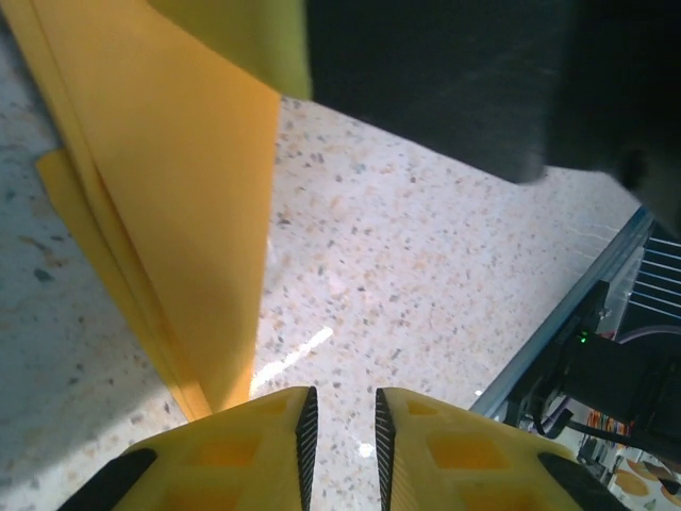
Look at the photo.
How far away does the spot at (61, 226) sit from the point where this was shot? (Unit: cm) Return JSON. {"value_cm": 7.1}
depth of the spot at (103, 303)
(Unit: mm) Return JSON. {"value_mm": 81}
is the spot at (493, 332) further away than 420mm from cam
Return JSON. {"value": false}
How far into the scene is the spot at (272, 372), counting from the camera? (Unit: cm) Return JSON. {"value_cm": 12.1}
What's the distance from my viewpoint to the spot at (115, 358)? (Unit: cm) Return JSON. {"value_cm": 8.6}
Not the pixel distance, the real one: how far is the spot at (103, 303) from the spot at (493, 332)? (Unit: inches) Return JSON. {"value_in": 8.6}
